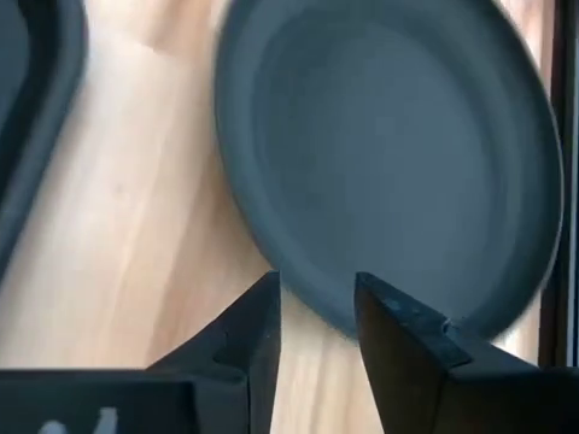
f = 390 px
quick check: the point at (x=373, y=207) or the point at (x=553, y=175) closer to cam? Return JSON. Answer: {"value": "point at (x=373, y=207)"}
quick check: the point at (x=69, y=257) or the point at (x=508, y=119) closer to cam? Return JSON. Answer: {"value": "point at (x=69, y=257)"}
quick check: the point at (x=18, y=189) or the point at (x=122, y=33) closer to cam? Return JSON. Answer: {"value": "point at (x=18, y=189)"}
